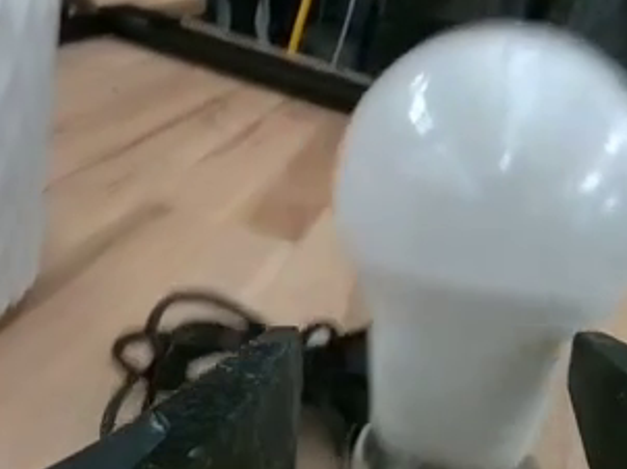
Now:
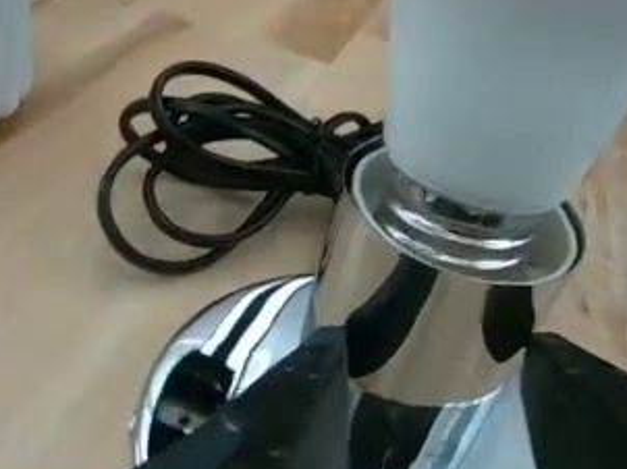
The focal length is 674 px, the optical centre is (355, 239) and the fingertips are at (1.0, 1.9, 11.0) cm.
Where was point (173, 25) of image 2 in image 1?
[157, 212]
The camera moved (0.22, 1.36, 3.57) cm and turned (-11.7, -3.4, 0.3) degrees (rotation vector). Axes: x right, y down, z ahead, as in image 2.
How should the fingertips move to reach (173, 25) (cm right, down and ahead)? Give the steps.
In image 1: (157, 212)
Lens distortion: small
Without the rotation = (157, 212) rotated by (11.7, 3.4, -0.3) degrees = (194, 74)
Shift in y = 74 - 25 = 49 px
Pixels from centre = 74 - 239 = -165 px
Depth = (focal length * move down - pixels from centre * move ahead) / shift = (674 * 1.36 - (-165) * 3.57) / 49 = (916.64 - (-589.05)) / 49 = 1505.69 / 49 = 30.7 cm
Right of the camera = (x - centre x) * depth / focal length = (173 - 355) * 30.7 / 674 = -8.3 cm
Down from the camera = (y - centre y) * depth / focal length = (25 - 239) * 30.7 / 674 = -9.7 cm
From the fingertips = (right, down, depth) - fingertips = (-8.3, -9.7, 30.7) - (1.0, 1.9, 11.0) = (-9.3, -11.6, 19.7) cm
Between the fingers? no
